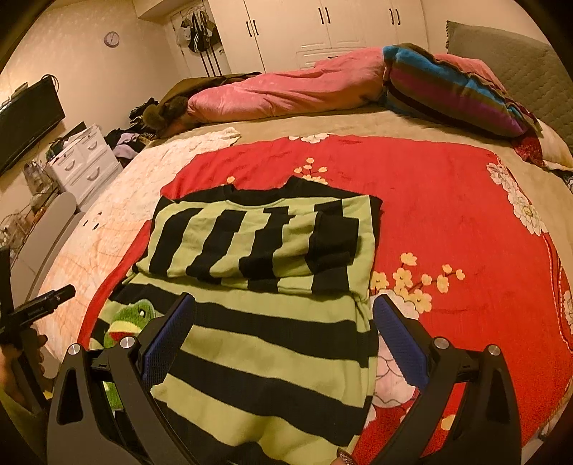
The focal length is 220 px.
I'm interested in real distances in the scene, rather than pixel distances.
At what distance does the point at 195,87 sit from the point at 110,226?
831 millimetres

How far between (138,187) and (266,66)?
2250 millimetres

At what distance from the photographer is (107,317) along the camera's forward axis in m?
0.259

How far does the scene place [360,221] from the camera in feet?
0.972

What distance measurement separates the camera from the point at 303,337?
211 mm

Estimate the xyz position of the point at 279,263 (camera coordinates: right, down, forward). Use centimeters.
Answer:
(-0.6, 3.4, 26.8)

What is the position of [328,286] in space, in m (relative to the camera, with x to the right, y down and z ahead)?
(0.049, 0.057, 0.236)

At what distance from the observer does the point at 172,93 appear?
0.844 metres

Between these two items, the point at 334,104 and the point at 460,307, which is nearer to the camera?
the point at 460,307

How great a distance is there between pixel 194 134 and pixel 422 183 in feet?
3.037

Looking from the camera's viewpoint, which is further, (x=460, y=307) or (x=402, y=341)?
(x=460, y=307)

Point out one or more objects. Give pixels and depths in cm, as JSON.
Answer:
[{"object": "small green-and-black striped sweater", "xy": [258, 322], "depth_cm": 23.5}, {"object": "red flowered blanket", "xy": [447, 200], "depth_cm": 29.8}, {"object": "rolled pink duvet", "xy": [286, 93], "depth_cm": 67.9}, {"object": "striped pillow", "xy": [447, 93], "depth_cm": 40.4}]

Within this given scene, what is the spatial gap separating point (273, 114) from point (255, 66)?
1.959 m

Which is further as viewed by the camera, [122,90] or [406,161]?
[122,90]

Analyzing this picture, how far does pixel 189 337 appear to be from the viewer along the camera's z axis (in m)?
0.228

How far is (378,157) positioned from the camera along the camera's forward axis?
41.2cm

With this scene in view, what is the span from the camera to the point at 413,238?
273 millimetres

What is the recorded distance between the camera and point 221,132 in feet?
2.459
